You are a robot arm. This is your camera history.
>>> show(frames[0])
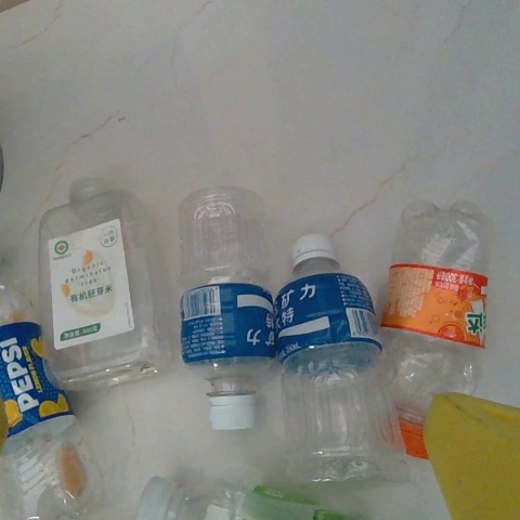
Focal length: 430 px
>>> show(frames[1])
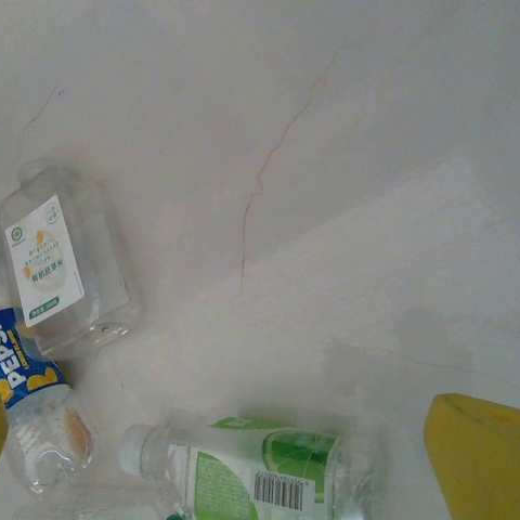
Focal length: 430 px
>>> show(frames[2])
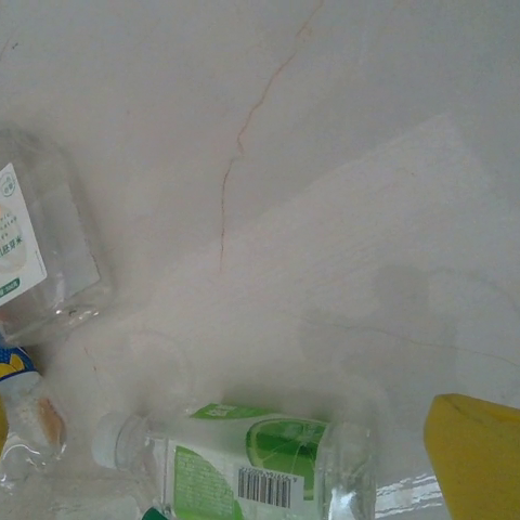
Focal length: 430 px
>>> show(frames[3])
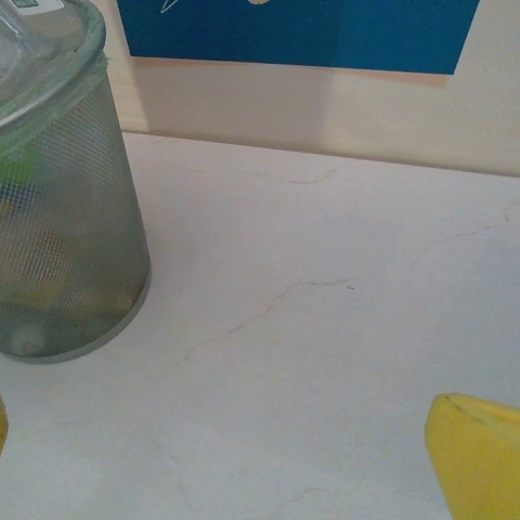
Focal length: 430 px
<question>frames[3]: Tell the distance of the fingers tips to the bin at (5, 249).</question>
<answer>roughly 26.0 cm</answer>
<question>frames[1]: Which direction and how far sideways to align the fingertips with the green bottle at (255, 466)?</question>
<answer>2.2 cm to the right</answer>
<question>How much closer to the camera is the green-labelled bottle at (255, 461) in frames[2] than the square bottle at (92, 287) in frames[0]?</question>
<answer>9.9 cm</answer>
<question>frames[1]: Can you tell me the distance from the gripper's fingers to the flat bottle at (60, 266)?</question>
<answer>roughly 24.7 cm</answer>
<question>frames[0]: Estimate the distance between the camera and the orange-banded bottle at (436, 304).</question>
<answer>roughly 24.7 cm</answer>
